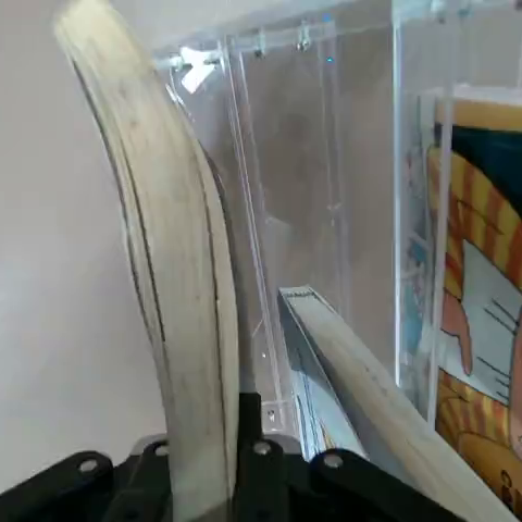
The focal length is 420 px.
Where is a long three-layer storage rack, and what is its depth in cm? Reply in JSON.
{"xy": [335, 140], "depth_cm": 29.9}
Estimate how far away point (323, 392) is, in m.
0.210
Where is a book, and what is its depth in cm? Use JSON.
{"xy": [160, 272], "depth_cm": 8.7}
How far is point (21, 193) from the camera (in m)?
0.319
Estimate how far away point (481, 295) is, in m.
0.119
